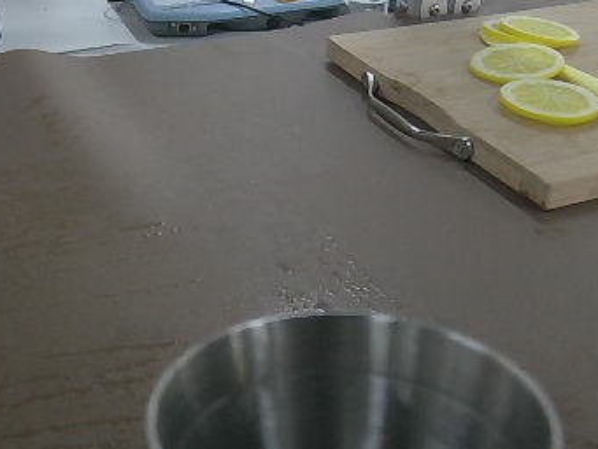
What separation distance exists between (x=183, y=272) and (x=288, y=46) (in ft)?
0.998

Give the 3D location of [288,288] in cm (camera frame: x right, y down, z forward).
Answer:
(-0.5, 2.8, 36.4)

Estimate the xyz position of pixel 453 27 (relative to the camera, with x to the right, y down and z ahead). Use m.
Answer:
(0.117, -0.150, 0.620)

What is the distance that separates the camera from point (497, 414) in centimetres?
19.2

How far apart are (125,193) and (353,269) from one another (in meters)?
0.131

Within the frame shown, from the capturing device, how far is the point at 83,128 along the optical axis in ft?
1.609

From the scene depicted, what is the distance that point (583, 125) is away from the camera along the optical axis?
478mm

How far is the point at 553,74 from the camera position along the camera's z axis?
1.716ft

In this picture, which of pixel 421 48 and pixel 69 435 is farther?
pixel 421 48

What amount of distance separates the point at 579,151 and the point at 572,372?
0.539 ft

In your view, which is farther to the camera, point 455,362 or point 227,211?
point 227,211

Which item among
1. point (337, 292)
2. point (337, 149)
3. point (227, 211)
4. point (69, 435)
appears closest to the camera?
point (69, 435)

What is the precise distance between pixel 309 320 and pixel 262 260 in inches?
6.98

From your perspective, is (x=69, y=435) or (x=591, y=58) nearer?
(x=69, y=435)

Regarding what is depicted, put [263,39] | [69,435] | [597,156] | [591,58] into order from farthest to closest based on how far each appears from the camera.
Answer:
[263,39]
[591,58]
[597,156]
[69,435]

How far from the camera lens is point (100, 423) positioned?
0.956 ft

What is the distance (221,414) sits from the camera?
0.654ft

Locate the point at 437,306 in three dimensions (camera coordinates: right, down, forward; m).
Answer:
(0.060, 0.035, 0.358)

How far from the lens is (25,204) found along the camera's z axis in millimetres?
414

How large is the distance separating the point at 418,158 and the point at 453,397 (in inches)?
11.35

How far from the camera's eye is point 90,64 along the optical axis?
0.578 meters

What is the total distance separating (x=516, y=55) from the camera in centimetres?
54.8

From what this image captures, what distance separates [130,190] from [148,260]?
6.7 cm
